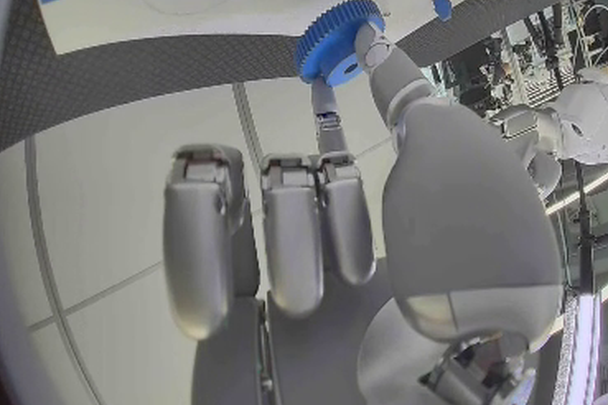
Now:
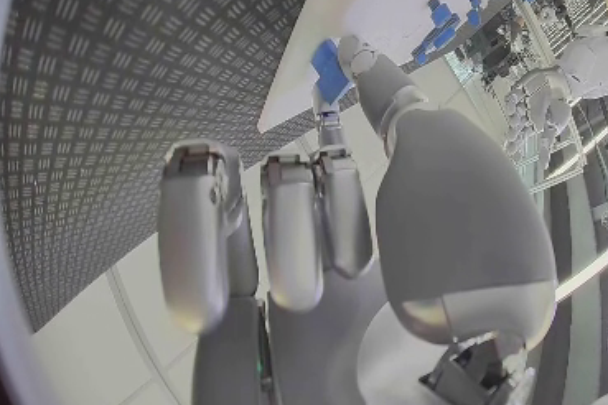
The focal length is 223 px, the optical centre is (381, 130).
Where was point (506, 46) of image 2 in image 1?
[486, 88]
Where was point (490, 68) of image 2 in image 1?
[467, 105]
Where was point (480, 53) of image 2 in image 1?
[459, 87]
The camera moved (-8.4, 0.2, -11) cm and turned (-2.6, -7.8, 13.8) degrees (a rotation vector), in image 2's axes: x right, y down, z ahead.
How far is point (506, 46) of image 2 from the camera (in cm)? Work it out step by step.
Match in image 1: (486, 88)
Lens distortion: too large to triangulate
Depth by eye ~ 185.5 cm
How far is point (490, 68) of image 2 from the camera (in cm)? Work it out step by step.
Match in image 1: (467, 105)
Lens distortion: too large to triangulate
Depth by eye ~ 196.7 cm
